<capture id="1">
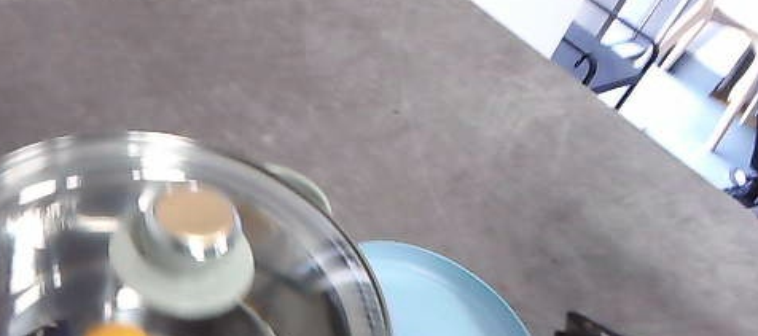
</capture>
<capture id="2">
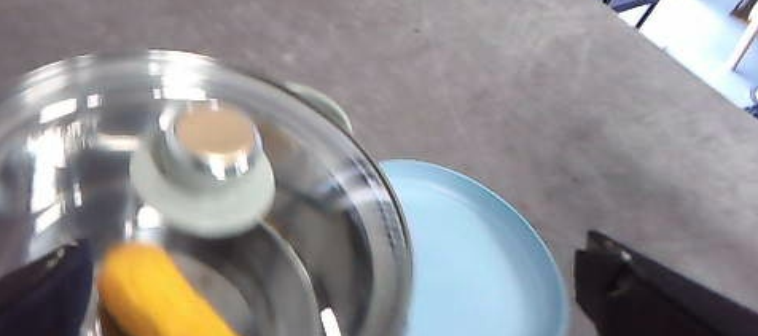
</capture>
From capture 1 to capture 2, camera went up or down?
down
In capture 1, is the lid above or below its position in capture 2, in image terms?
below
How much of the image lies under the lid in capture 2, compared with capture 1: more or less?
more
